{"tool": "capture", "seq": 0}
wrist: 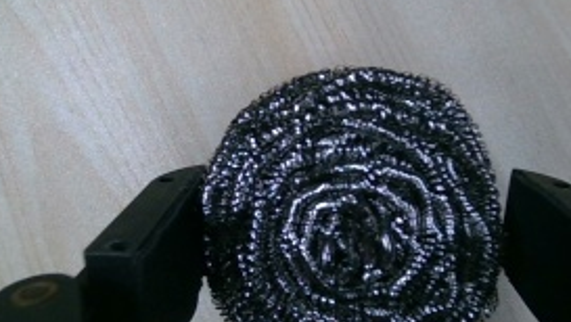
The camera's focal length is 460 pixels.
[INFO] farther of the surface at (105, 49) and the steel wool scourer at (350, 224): The surface at (105, 49)
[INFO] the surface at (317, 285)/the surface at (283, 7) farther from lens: The surface at (283, 7)
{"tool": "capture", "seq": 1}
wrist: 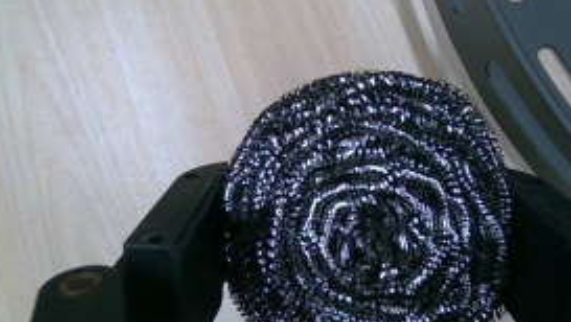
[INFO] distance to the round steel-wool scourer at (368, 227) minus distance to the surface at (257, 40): -116 mm
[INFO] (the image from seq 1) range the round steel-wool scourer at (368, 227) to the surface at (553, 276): 28 mm
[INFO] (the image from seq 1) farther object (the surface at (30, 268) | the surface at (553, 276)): The surface at (30, 268)
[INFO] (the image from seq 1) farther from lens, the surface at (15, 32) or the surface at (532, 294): The surface at (15, 32)
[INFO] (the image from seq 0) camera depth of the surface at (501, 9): 113 mm
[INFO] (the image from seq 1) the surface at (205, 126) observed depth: 182 mm
